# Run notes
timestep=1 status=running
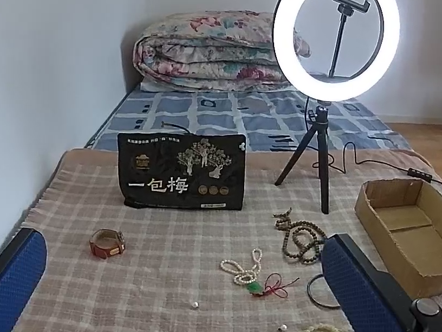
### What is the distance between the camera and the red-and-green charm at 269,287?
about 17.2 inches

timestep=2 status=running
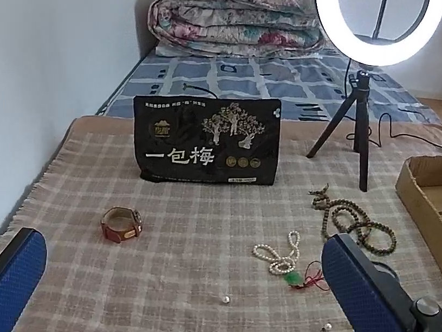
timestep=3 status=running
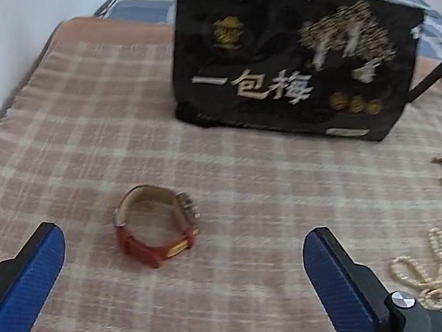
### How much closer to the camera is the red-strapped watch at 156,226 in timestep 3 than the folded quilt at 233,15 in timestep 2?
38.7 inches

